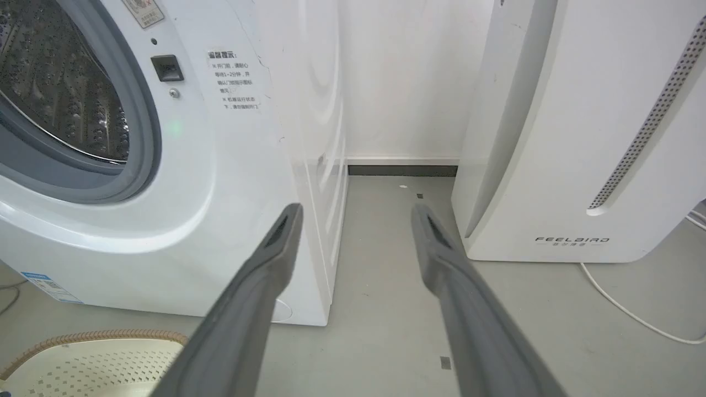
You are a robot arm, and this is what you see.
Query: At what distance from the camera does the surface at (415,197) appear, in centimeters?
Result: Roughly 82.0 cm.
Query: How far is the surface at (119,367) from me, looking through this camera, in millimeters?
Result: Roughly 432 mm.
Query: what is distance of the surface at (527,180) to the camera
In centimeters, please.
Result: Roughly 44.4 cm.
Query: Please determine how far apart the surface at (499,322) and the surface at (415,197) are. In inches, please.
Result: Roughly 30.4 in.
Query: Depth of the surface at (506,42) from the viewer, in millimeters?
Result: Roughly 408 mm.
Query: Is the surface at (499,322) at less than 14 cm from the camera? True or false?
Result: True.
